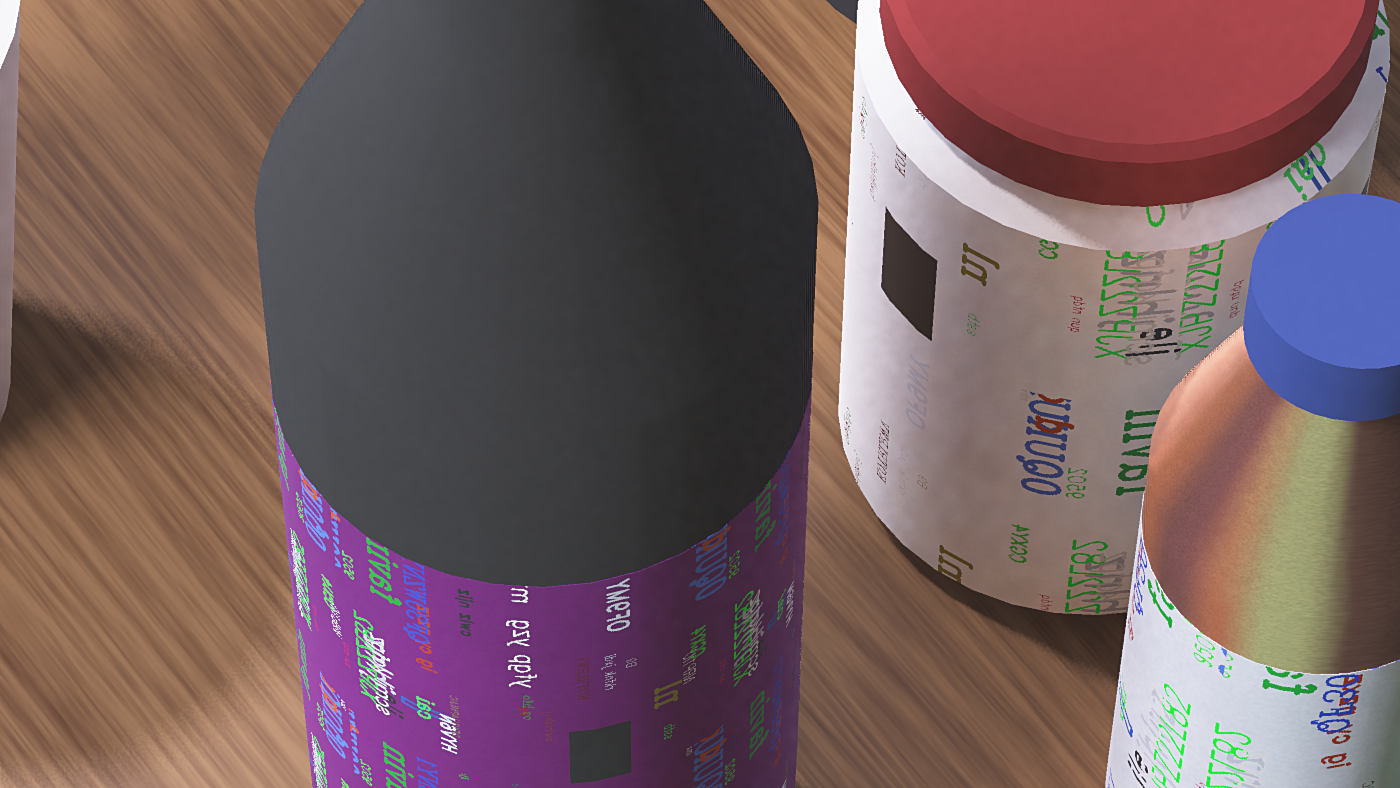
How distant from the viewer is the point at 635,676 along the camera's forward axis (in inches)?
30.62

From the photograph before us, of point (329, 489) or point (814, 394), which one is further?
point (814, 394)

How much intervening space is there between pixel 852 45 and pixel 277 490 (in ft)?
0.45

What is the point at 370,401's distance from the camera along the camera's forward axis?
72.8cm

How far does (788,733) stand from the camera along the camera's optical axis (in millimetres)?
837

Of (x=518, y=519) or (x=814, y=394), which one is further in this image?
(x=814, y=394)

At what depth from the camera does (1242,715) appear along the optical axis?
0.83 metres

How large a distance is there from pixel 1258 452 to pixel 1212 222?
58mm

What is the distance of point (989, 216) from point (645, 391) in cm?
12.9

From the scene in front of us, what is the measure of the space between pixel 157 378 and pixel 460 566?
0.21 m

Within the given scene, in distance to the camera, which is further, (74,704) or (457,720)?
(74,704)

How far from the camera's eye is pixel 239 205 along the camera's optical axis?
3.198 feet

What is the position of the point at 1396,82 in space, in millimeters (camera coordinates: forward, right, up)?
(991, 125, 56)

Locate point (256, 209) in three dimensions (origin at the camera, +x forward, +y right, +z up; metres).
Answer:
(0.744, -0.060, 0.025)

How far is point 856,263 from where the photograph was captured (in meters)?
0.89

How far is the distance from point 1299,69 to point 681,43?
152 millimetres

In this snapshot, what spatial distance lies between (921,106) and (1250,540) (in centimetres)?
9.0

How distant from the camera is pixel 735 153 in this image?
72.1cm

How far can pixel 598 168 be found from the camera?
2.309 feet

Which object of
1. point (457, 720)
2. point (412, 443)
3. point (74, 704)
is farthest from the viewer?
point (74, 704)

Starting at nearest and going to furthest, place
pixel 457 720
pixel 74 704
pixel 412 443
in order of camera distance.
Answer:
1. pixel 412 443
2. pixel 457 720
3. pixel 74 704

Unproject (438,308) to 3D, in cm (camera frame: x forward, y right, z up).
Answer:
(71.6, -3.4, 1.1)

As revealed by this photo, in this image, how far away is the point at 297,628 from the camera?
32.20 inches
